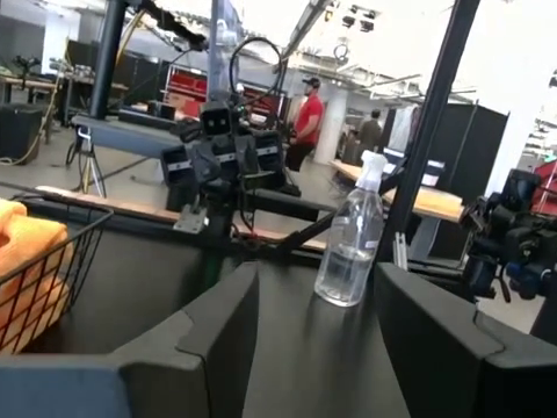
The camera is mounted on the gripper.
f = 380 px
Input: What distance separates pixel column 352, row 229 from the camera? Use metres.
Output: approx. 0.611 m
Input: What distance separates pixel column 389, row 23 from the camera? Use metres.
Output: approx. 5.185 m
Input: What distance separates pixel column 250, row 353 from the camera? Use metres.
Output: approx. 0.092 m
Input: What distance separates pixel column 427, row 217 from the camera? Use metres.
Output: approx. 2.219 m
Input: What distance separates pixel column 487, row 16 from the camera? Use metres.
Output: approx. 4.185 m
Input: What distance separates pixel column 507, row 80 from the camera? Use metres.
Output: approx. 4.212 m
